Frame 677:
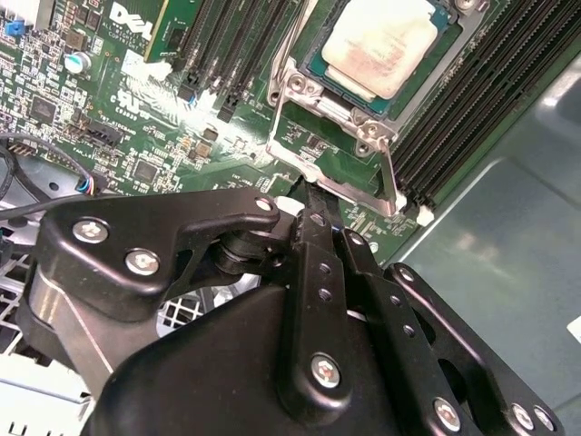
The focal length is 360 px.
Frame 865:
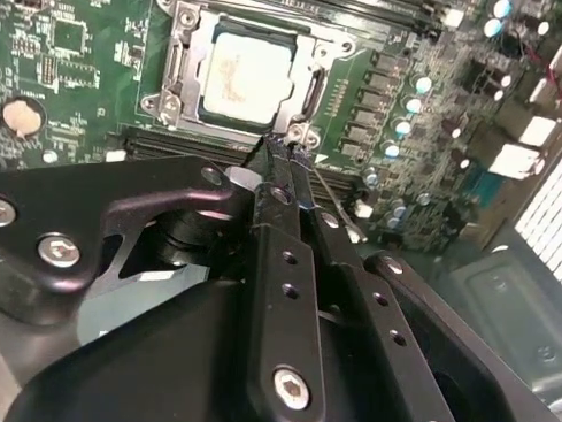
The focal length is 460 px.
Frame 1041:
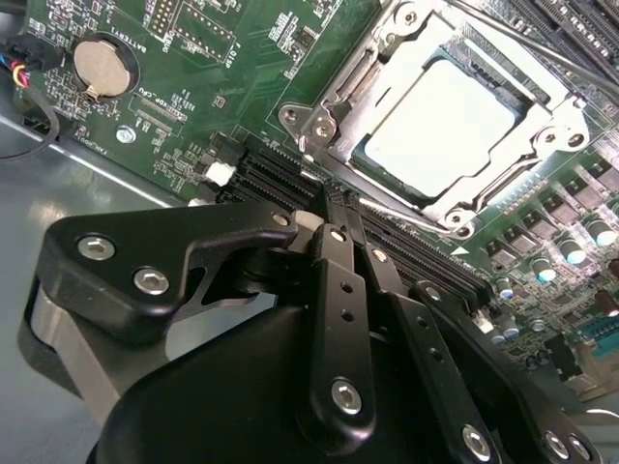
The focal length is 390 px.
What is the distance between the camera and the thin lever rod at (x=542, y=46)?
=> 4.9 in.
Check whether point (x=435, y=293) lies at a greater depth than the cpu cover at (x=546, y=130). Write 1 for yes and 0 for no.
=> 0
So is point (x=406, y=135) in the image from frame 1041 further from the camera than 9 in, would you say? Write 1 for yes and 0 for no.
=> 0
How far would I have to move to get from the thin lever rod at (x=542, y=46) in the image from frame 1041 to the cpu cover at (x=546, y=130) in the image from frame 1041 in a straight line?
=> 1.1 in.
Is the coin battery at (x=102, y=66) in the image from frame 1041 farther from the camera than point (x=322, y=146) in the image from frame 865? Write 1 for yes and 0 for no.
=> 0
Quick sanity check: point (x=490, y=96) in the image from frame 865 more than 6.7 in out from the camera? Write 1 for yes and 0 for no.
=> 1
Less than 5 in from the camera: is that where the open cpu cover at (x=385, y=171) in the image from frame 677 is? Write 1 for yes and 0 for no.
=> 0
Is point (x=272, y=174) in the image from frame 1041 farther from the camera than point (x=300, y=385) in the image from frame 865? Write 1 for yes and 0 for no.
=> 1
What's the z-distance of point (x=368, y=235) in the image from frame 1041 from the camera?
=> 7.0 in.
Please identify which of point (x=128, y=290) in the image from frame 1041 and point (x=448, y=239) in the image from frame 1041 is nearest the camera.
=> Point (x=128, y=290) in the image from frame 1041.
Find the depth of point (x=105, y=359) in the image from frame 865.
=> 2.4 in.
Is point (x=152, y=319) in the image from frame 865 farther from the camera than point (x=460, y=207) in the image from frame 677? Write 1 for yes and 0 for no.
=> 0
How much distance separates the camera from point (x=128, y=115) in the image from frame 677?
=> 7.4 in.
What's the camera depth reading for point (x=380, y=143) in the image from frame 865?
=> 10.6 in.
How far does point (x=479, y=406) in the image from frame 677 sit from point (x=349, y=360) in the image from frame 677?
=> 1.7 in.
